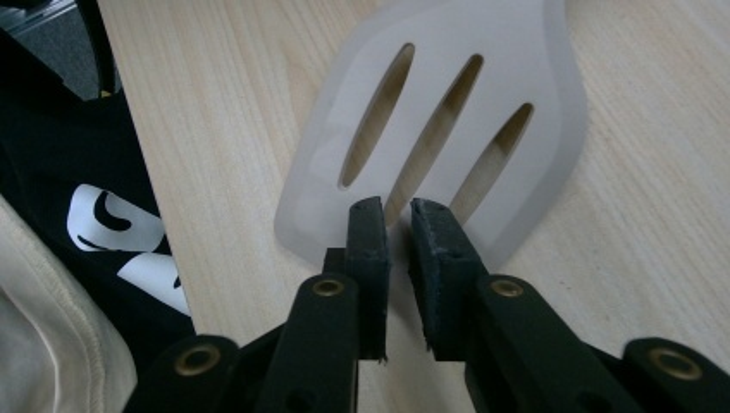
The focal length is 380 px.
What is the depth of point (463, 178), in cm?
11.5
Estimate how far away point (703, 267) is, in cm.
10.4
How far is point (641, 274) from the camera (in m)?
0.106
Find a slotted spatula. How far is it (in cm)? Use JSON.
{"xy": [446, 117], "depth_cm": 12.5}
